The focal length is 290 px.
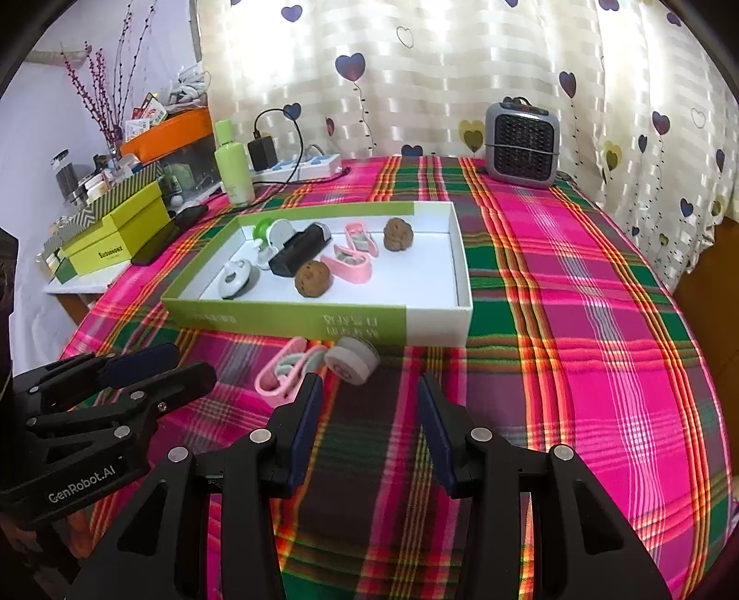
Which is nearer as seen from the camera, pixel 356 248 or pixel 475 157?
pixel 356 248

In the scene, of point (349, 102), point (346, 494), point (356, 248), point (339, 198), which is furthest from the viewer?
point (349, 102)

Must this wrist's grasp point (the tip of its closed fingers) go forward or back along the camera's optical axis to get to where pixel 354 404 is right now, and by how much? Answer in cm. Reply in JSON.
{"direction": "forward", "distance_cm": 2.6}

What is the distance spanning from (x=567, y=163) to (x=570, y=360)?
1.894 feet

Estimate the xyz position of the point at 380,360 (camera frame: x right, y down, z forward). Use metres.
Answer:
(0.008, 0.031, 0.174)

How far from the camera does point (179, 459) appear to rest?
5.9 cm

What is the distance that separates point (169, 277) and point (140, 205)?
0.810 feet

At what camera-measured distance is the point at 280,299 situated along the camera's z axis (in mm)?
227

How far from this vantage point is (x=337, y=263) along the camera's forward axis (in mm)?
226

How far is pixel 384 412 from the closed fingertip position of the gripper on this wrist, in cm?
3.0

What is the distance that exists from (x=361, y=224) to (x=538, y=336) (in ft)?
0.61

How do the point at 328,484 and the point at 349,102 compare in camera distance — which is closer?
the point at 328,484

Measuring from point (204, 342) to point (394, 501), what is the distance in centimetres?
18.3

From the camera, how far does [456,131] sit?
49.5cm

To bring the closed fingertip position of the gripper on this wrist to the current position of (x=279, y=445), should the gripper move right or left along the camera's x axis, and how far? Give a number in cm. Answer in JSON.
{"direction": "left", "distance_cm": 2.7}

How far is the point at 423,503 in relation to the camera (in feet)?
0.36

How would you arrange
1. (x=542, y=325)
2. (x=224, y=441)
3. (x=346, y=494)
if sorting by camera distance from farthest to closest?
(x=542, y=325) → (x=224, y=441) → (x=346, y=494)

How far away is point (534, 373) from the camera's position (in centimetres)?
15.0

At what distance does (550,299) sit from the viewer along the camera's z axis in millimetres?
191

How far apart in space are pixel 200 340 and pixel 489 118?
45.7cm

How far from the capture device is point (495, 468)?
61 mm

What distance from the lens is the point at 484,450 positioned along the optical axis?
6.8cm

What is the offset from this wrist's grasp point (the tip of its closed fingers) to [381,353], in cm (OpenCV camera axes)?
(0.8, -0.9, 4.8)

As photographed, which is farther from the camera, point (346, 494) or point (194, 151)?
point (194, 151)

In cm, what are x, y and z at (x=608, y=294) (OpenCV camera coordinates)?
(21.5, -1.4, 18.5)

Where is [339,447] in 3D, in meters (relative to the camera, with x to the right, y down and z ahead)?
(-0.014, 0.072, 0.137)

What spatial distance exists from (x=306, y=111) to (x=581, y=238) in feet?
1.94
